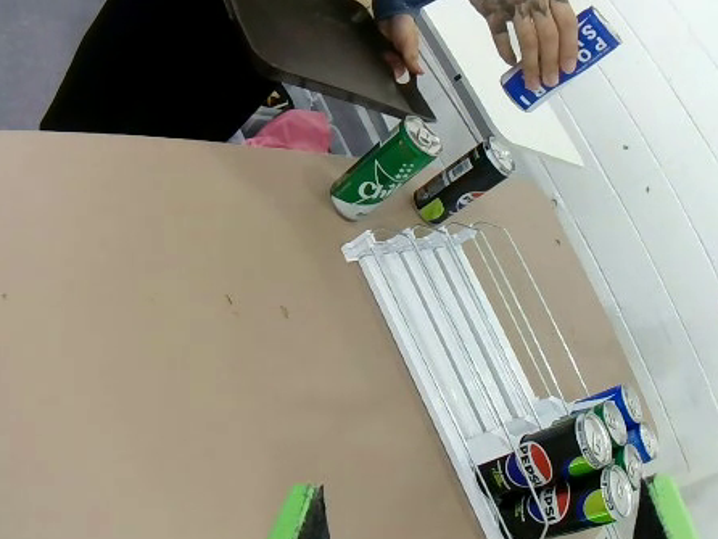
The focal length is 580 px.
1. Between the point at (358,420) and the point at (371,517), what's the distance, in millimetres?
89 mm
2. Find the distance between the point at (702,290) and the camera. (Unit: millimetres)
1709 mm
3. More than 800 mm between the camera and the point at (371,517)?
nope
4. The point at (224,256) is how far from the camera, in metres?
0.503 m
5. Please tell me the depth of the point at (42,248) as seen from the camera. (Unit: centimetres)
38.4 cm
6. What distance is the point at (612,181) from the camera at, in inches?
74.3 in
